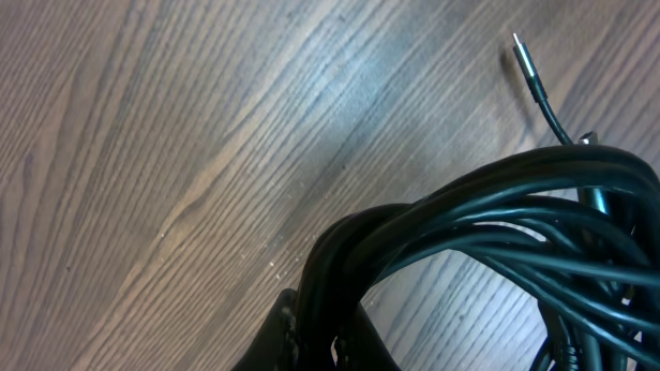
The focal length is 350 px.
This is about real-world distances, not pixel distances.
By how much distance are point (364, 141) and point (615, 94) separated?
16.6 centimetres

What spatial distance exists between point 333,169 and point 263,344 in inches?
7.50

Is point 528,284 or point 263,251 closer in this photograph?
point 528,284

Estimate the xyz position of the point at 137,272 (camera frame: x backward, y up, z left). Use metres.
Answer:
(-0.273, -0.069, 0.153)

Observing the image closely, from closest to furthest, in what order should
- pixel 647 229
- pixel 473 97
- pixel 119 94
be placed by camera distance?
1. pixel 647 229
2. pixel 473 97
3. pixel 119 94

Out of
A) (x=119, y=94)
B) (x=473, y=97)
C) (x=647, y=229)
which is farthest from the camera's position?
(x=119, y=94)

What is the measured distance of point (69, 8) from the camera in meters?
0.250

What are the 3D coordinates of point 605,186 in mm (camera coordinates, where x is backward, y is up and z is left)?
(-81, 0, -64)

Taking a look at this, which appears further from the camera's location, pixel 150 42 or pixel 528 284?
pixel 150 42

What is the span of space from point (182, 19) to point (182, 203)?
13.2 centimetres

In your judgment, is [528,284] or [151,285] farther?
[151,285]

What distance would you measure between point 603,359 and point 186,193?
0.250m

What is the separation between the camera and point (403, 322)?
10.26 inches

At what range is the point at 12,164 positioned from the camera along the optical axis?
270 millimetres

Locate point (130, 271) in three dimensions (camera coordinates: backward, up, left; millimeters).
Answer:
(-274, -69, 159)

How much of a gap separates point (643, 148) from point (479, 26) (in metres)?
0.136

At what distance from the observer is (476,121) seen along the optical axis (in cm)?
23.8

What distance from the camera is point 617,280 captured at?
3.21 inches

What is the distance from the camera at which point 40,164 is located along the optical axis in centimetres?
26.8

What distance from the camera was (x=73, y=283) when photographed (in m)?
0.279

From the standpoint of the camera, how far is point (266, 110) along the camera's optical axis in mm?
248

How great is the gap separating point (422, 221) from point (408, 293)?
195 millimetres

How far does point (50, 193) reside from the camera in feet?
0.887
